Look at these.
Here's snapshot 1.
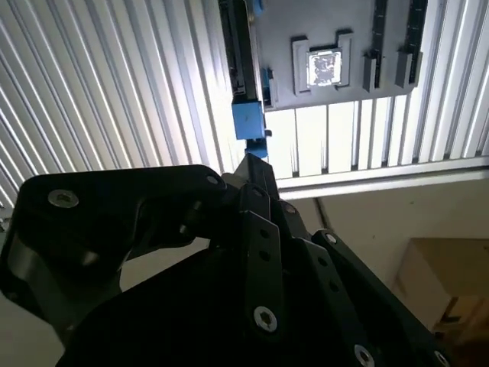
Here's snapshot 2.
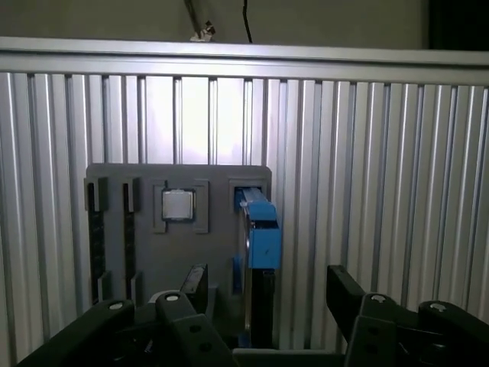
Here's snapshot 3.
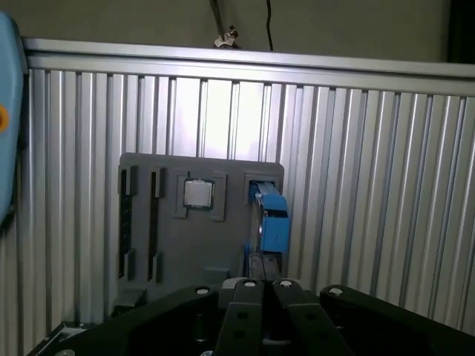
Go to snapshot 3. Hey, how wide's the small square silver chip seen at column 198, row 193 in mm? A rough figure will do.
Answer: 33 millimetres
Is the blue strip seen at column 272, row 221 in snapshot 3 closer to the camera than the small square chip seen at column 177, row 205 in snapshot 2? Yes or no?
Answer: yes
